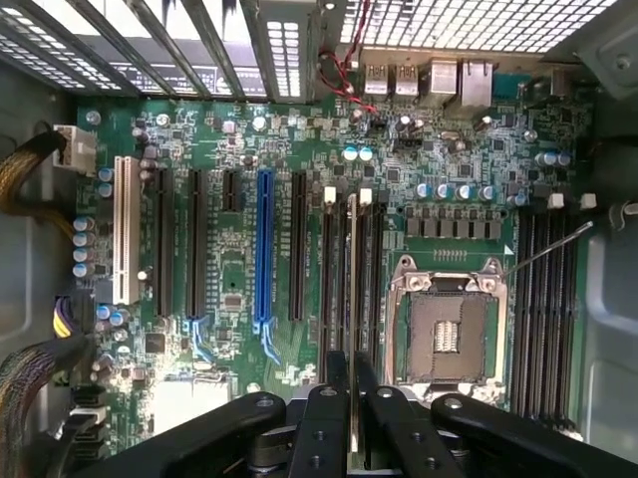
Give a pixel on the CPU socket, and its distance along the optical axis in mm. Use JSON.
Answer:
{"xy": [449, 330], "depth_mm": 248}

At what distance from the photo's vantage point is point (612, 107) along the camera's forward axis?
234mm

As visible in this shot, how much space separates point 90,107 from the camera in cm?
23.6

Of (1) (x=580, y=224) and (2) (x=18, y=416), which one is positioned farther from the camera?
(1) (x=580, y=224)

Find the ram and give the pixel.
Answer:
(351,289)

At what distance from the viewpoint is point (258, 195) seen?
0.766 ft

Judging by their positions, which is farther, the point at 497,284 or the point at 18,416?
the point at 497,284

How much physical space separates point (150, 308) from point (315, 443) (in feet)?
0.63

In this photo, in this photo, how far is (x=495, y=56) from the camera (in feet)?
0.69

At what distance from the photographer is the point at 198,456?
0.264ft

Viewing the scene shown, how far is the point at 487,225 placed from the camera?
9.54 inches

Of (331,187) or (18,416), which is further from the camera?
(331,187)

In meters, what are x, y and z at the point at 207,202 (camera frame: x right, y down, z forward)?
(-0.068, -0.025, 0.241)

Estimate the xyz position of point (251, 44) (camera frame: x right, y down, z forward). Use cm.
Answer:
(-2.8, -8.4, 16.5)

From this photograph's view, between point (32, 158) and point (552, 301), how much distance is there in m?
0.29

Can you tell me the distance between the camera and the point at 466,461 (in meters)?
0.09

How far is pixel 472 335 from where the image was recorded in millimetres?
249

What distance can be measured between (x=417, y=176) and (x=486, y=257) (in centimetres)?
6.8

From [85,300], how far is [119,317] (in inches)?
0.83
